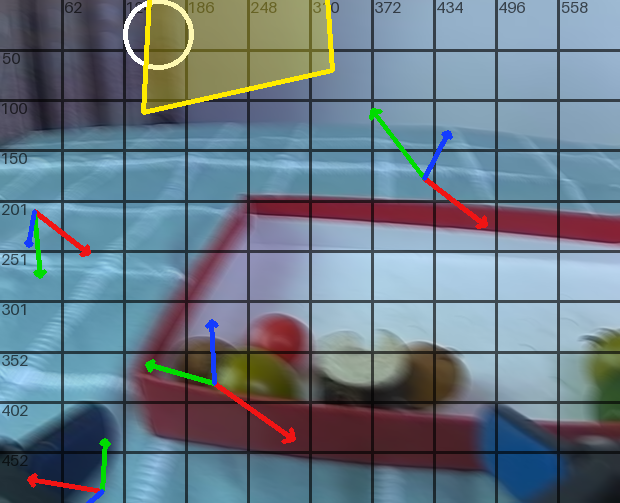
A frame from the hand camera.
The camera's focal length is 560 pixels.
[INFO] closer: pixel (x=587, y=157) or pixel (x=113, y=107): Pixel (x=587, y=157)
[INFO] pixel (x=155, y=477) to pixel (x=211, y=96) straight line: 1.231 m
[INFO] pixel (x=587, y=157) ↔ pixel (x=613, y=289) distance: 0.329 m
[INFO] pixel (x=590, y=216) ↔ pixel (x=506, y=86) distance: 0.821 m
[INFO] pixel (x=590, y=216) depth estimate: 0.341 m
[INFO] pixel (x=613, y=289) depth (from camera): 0.316 m
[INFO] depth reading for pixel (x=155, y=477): 0.199 m
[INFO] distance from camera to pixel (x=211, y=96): 1.322 m
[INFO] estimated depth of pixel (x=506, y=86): 1.066 m
